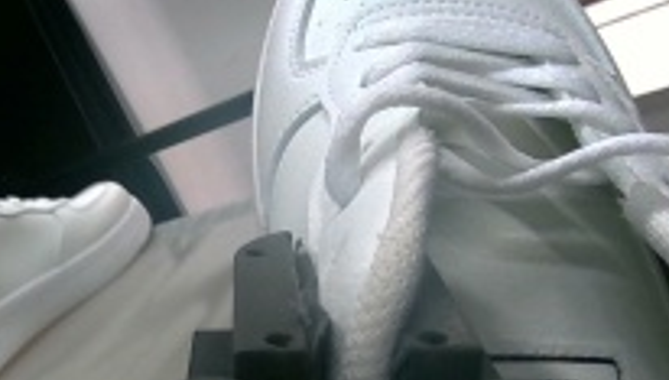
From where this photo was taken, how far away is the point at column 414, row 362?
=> 3 in.
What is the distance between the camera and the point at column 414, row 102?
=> 4 in.
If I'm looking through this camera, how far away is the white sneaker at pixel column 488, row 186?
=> 5 in.
